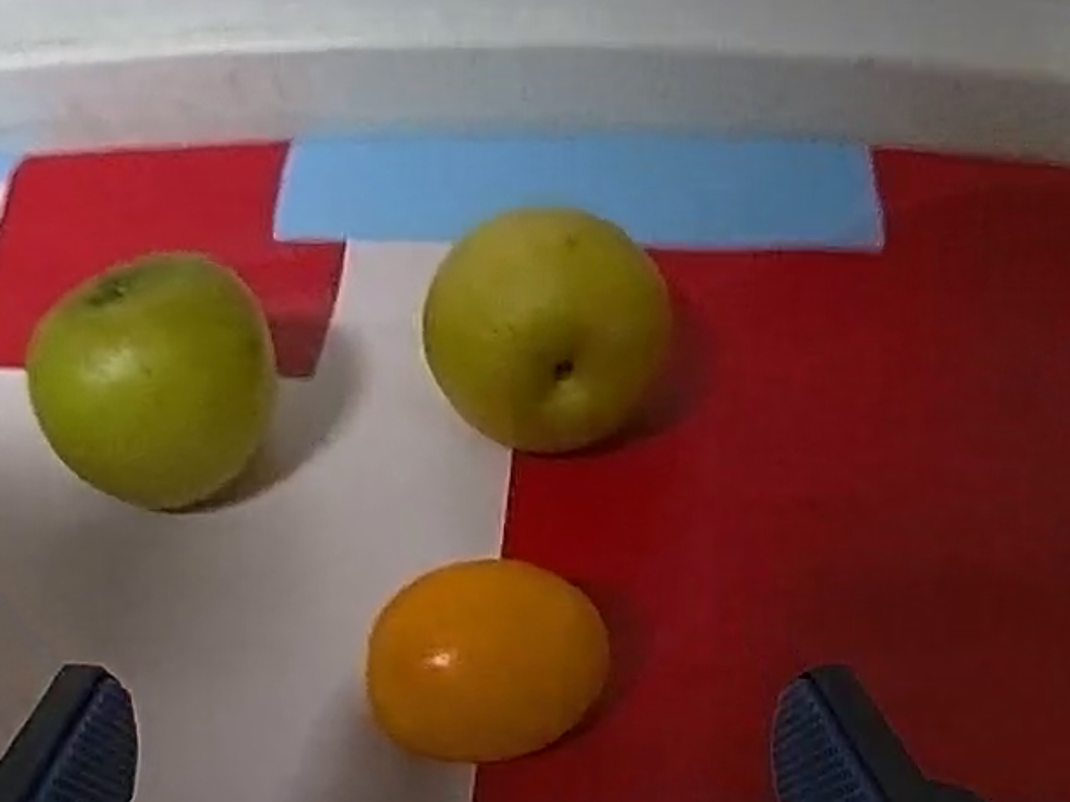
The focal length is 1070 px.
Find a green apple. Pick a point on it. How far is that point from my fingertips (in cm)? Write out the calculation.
Where the fingertips would meet: at (461, 679), depth ≈ 12.9 cm
Green apple: at (154, 369), depth ≈ 18.8 cm
Ahead = object depth − fingertip depth = 18.8 − 12.9 = 5.9 cm
Right of the fingertips ≈ -5.5 cm
Down from the fingertips ≈ -3.9 cm
Distance = √(ahead² + right² + down²) = √(5.9² + (-5.5)² + (-3.9)²) = 9.0 cm
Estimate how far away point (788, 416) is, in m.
0.217
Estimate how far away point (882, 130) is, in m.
0.272
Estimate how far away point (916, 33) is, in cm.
26.3
